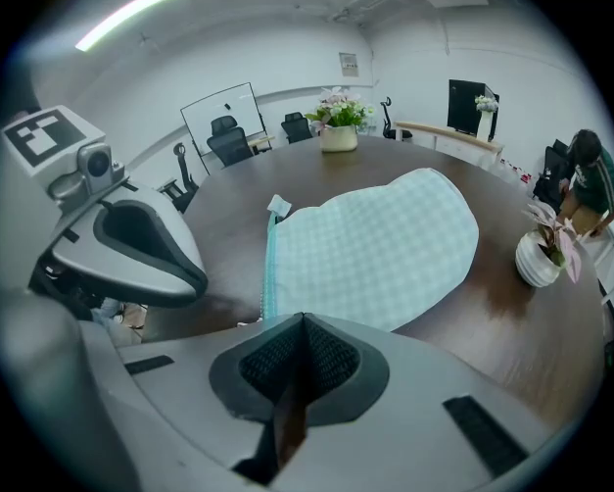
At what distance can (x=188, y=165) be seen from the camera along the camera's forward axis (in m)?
2.021

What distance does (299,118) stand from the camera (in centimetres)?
230.2

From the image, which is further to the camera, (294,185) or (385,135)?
(385,135)

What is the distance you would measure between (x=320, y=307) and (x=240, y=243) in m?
0.142

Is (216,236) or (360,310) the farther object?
(216,236)

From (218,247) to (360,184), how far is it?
26.0 centimetres

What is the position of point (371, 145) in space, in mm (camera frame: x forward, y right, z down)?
(432, 228, -351)

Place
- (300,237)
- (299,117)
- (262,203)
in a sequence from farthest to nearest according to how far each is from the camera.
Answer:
(299,117)
(262,203)
(300,237)

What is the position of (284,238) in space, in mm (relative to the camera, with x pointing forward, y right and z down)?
(159, -25, -8)

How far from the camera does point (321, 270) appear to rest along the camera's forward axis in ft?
0.424

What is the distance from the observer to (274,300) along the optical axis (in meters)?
0.125

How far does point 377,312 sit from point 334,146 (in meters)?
0.487

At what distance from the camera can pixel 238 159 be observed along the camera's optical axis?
169.1 centimetres

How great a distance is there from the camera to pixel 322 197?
9.39 inches

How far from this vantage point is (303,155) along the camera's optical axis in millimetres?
468

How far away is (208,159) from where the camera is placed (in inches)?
82.72

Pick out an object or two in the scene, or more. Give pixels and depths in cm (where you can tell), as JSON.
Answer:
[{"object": "bigger flower pot", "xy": [337, 123], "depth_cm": 37.3}, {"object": "cloth", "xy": [384, 244]}]

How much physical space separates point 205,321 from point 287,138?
282.8 centimetres
